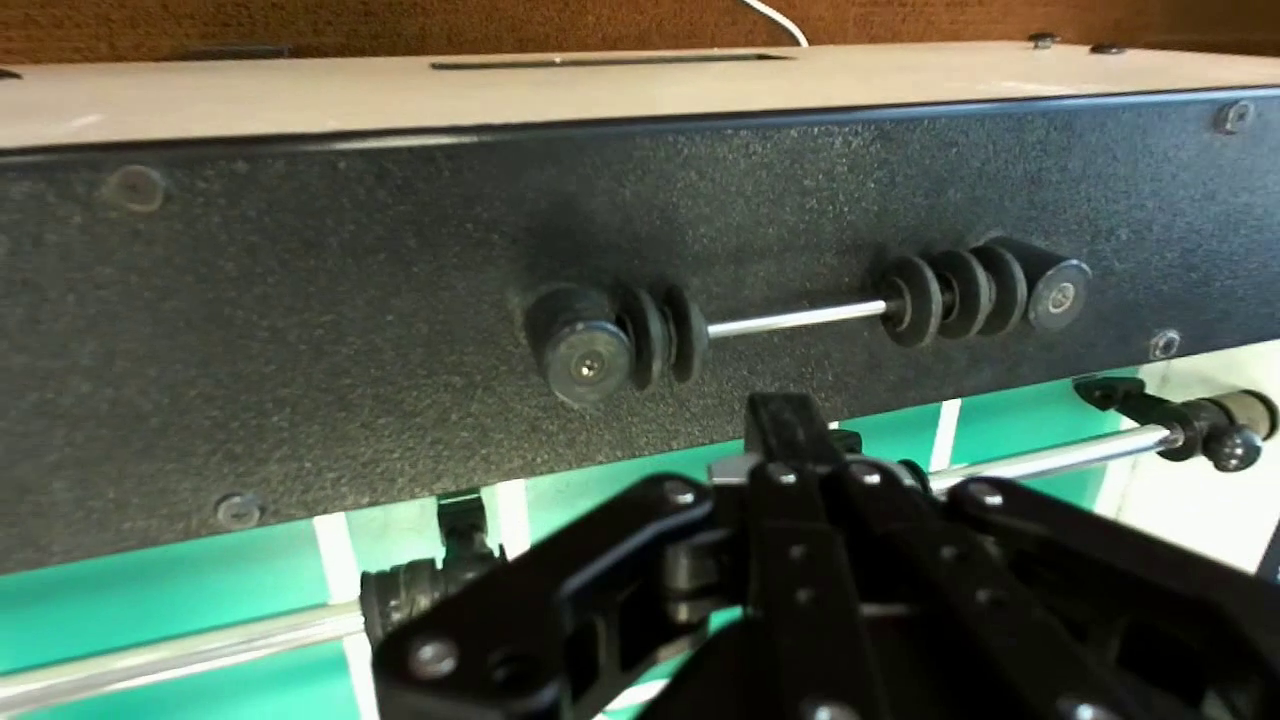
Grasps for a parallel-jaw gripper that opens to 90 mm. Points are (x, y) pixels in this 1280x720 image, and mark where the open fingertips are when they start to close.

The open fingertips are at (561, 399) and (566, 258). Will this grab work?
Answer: Yes

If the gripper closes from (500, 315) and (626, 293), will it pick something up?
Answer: Yes

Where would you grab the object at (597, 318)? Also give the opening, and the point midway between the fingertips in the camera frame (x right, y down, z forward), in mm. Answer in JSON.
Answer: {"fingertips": [[509, 429], [634, 229]], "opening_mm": 71, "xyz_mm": [-23, -9, 218]}

